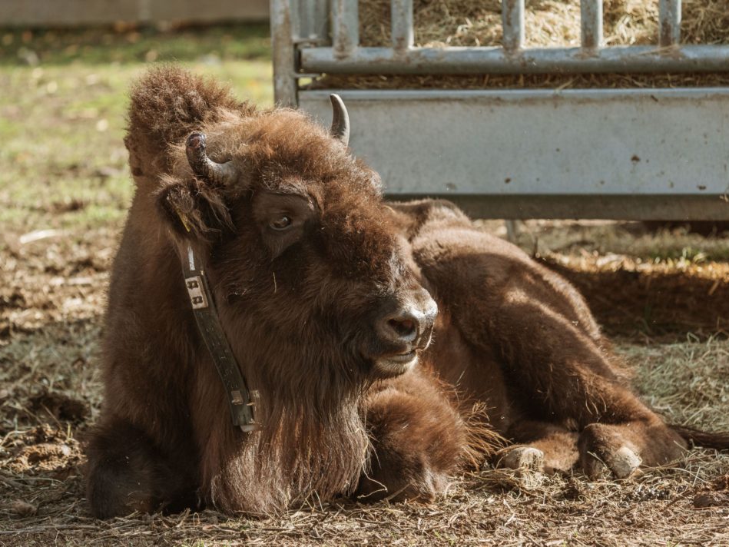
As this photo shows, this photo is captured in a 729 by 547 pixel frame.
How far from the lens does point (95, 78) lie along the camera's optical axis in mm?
31345

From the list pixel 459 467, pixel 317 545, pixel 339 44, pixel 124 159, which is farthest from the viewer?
pixel 124 159

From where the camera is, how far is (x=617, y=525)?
8.02 metres

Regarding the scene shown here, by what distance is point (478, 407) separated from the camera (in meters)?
10.2

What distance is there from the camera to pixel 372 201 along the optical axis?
319 inches

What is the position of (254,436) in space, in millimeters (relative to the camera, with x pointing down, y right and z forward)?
(660, -444, 8564)

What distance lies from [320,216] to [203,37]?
101ft

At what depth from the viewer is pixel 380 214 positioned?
805cm

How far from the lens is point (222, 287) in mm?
8143

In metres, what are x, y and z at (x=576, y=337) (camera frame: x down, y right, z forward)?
(0.32, 1.04, 10.43)

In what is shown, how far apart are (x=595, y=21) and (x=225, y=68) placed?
20627 mm

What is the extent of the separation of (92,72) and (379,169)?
20169 mm

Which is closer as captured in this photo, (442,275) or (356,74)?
(442,275)

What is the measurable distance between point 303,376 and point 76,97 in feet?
70.9

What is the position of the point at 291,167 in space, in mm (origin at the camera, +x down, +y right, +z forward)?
(-400, -277, 8032)

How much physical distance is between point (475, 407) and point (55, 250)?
8.04 metres

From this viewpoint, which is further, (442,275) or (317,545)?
(442,275)

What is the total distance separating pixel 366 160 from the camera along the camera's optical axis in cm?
1261

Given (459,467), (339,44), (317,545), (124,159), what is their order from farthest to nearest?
(124,159), (339,44), (459,467), (317,545)

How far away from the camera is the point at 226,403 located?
27.7 ft

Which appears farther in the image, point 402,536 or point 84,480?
point 84,480

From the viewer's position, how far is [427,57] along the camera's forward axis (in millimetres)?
12085

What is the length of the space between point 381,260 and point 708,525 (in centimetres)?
156
